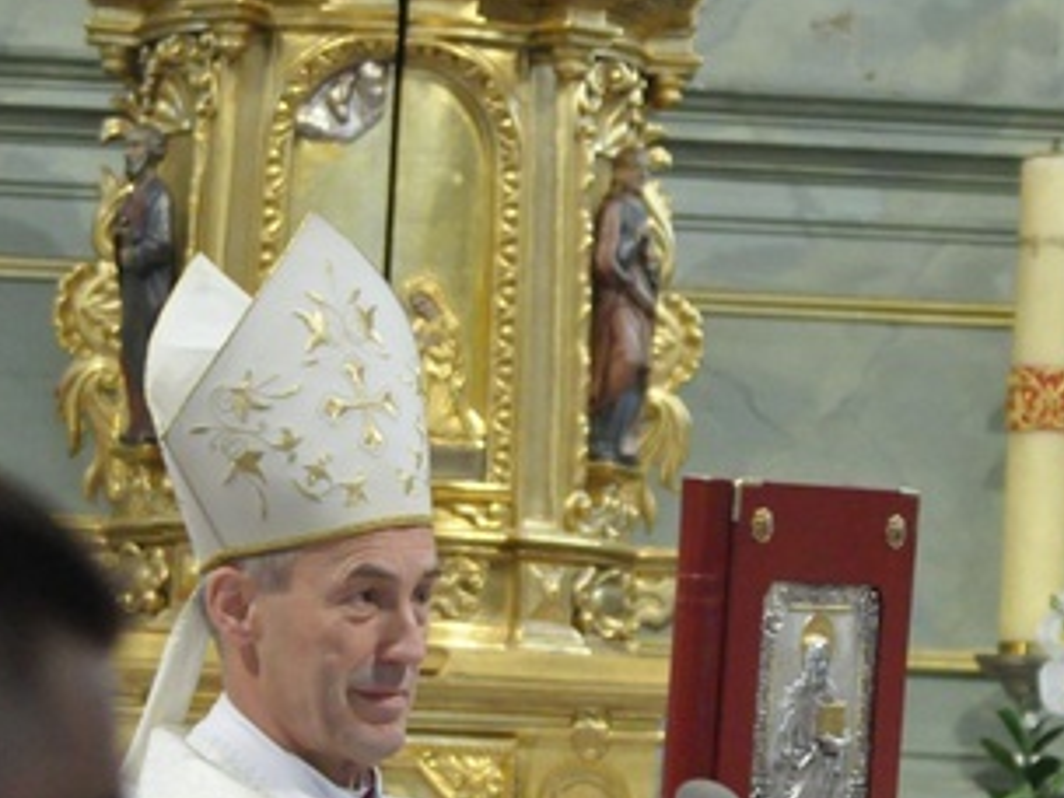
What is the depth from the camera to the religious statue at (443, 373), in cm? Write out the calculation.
Opposite edges: (421, 275), (463, 451)
Real span across the view ≈ 28.9 cm
Apparent span = √((463 − 421)² + (451 − 275)²) = 181 px
Focal length ≈ 4080 px
Depth = focal length × real span ÷ apparent span = 4080 × 28.9 ÷ 181 = 651.4 cm
